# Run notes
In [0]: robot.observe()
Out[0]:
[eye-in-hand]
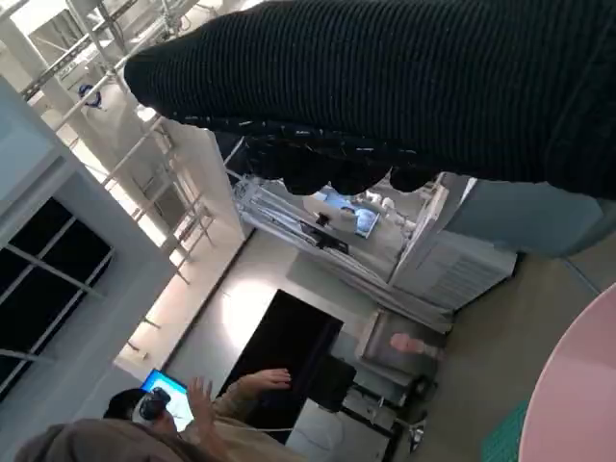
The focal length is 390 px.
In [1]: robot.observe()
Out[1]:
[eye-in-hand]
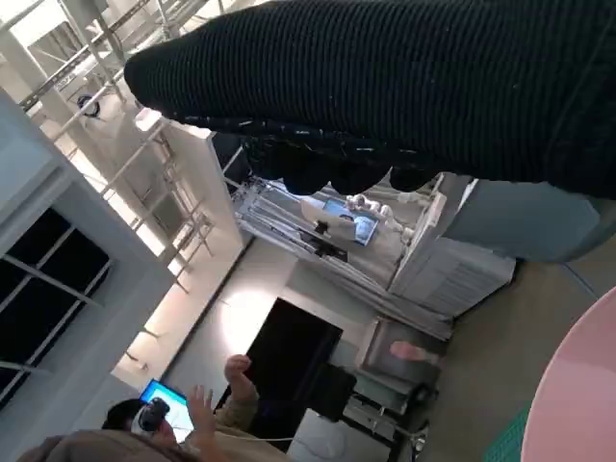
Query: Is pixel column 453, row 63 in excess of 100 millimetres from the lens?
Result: Nope
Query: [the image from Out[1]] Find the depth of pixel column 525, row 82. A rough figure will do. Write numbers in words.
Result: Sixty millimetres
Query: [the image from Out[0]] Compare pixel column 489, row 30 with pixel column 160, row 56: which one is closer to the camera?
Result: Pixel column 489, row 30
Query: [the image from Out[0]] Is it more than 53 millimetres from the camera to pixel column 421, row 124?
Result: Yep
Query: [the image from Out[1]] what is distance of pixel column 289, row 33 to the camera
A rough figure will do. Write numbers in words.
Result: Seventy-five millimetres
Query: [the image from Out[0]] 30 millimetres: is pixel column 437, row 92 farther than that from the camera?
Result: Yep
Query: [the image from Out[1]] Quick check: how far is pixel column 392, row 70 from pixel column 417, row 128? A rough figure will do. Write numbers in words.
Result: Eleven millimetres
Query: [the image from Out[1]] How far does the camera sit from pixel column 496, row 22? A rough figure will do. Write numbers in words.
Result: Sixty-two millimetres
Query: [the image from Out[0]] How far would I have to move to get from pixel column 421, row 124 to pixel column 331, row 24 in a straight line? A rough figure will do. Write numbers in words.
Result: Twenty-five millimetres
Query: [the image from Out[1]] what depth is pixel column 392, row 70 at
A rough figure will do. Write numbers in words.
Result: Sixty-nine millimetres
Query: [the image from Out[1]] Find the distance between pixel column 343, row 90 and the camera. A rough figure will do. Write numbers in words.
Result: Seventy-three millimetres
